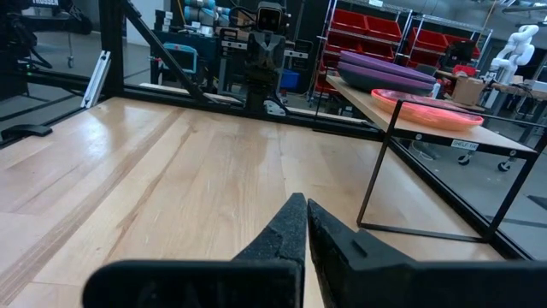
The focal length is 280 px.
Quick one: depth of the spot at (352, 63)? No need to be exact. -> Close to 0.53 meters.
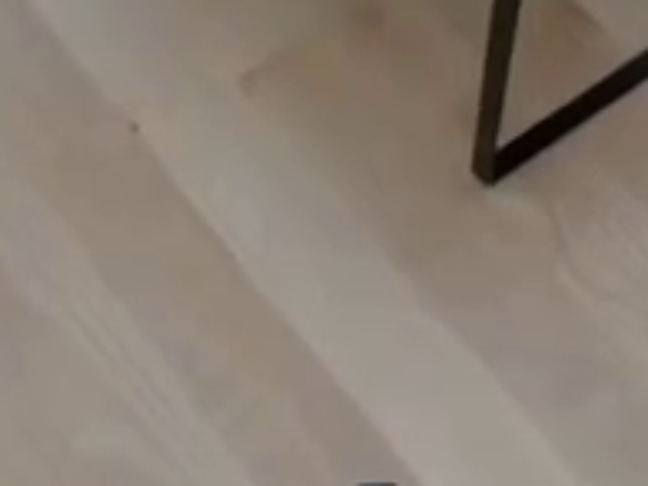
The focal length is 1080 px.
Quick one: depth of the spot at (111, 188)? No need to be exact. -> Close to 0.44 meters.
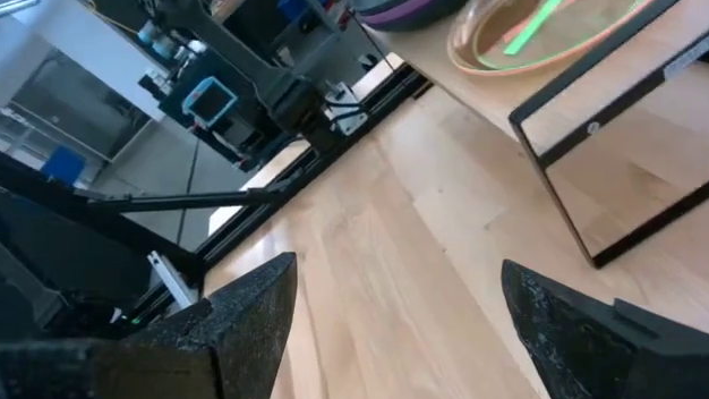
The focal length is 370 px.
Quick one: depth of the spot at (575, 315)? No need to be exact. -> Close to 0.07 meters.
